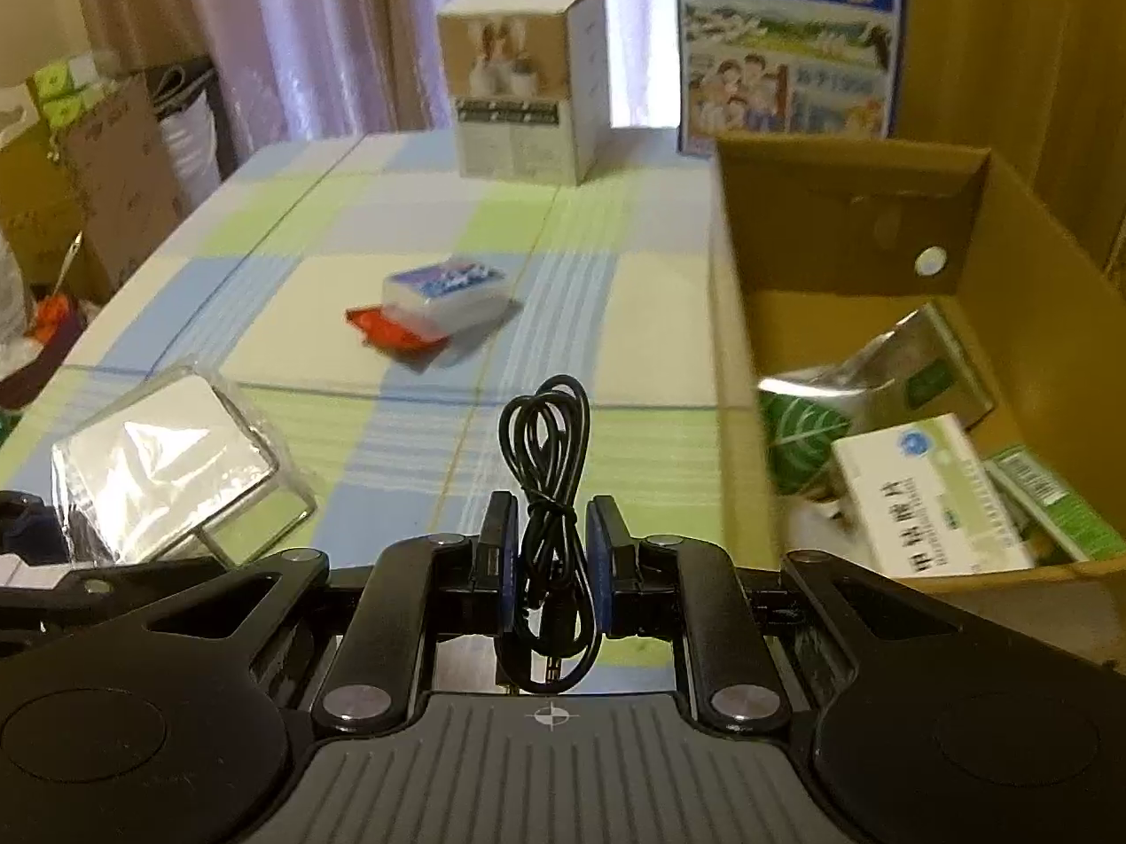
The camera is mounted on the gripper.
Input: Please, the length of the small plastic box at (436, 300), in cm?
Output: Around 9.2 centimetres
Input: How far back from the lens is the white carton at (929, 508), in cm?
Output: Around 26.2 centimetres
Input: How far into the scene is the small plastic box at (436, 300), counting from the camera, in cm?
Output: Around 43.0 centimetres
